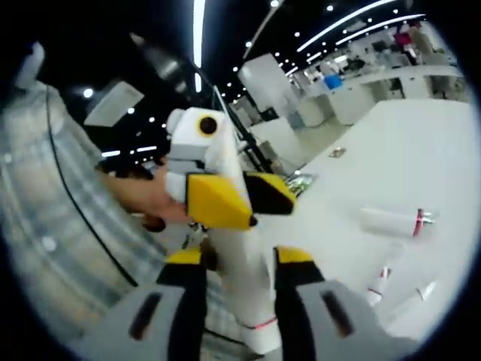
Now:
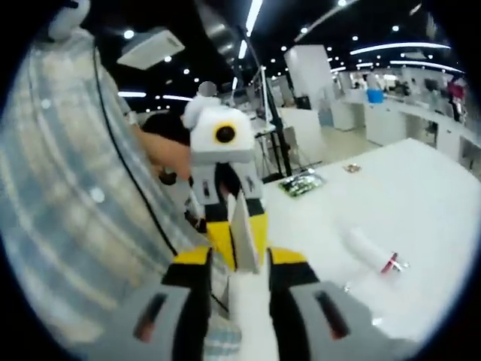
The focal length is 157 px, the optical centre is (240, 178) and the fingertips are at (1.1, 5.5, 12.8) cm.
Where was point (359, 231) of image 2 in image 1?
[370, 207]
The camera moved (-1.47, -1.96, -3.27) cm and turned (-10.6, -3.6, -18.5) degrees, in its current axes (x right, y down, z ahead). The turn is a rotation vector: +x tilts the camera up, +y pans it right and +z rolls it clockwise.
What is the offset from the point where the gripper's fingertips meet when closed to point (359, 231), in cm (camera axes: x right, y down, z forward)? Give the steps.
Match in image 1: (370, 207)
Lens distortion: too large to triangulate
Depth by eye ≈ 23.6 cm
Right of the camera ≈ 24.1 cm
Down from the camera ≈ 10.7 cm
From the fingertips = (right, down, depth) - fingertips = (24.1, 10.7, 23.6) - (1.1, 5.5, 12.8) = (23.0, 5.2, 10.8) cm
Between the fingers? no
